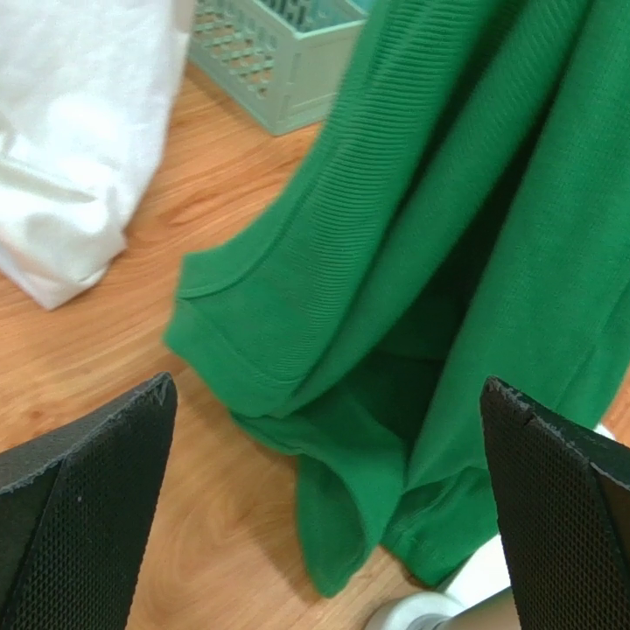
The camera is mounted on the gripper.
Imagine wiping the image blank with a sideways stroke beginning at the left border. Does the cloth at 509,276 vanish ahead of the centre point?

no

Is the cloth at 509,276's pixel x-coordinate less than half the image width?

no

